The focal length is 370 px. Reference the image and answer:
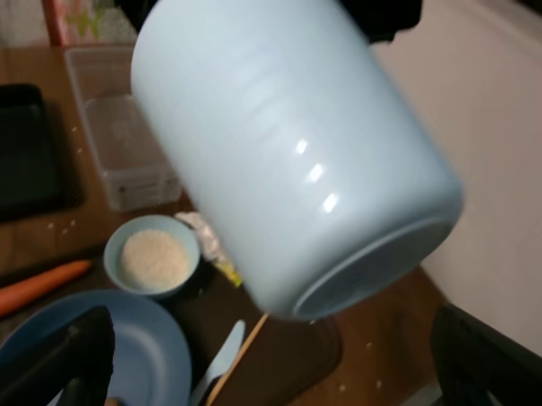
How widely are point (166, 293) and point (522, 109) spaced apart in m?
0.50

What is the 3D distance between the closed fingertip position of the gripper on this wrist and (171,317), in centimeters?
37.7

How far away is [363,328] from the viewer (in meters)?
0.54

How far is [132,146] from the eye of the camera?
0.66 meters

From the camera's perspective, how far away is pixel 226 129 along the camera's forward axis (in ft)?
0.28

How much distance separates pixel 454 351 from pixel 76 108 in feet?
2.50

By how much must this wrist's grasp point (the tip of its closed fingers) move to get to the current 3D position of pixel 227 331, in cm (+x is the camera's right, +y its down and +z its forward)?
(-5.9, 13.7, 39.5)

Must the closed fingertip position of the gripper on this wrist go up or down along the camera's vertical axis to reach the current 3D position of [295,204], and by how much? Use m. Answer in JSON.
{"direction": "up", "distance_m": 0.034}

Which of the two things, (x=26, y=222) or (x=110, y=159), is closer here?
(x=26, y=222)

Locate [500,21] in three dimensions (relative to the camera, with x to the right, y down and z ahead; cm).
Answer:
(28.8, -22.7, 45.1)

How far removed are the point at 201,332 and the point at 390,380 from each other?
0.872 ft

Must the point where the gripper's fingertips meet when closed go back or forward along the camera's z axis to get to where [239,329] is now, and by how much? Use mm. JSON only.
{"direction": "forward", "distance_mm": 397}

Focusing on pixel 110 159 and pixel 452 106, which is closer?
pixel 452 106

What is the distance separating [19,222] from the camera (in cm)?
52.3

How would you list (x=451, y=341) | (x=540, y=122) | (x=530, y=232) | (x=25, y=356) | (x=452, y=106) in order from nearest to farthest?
(x=25, y=356)
(x=451, y=341)
(x=540, y=122)
(x=530, y=232)
(x=452, y=106)

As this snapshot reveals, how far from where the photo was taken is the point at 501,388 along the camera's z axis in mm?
73

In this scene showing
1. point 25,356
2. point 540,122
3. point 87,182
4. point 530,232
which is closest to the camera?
point 25,356

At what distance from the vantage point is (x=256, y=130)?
3.21 inches

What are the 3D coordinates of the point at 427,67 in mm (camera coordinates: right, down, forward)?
(234, -204, 543)

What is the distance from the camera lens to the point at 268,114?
0.08 m

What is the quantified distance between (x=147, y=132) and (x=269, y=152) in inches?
26.27

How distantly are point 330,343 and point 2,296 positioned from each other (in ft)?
1.36

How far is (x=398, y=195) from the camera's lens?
0.07 meters

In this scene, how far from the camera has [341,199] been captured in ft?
0.24

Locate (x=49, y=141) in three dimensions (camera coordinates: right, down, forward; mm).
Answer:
(-374, -104, 617)

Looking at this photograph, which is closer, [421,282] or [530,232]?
[530,232]
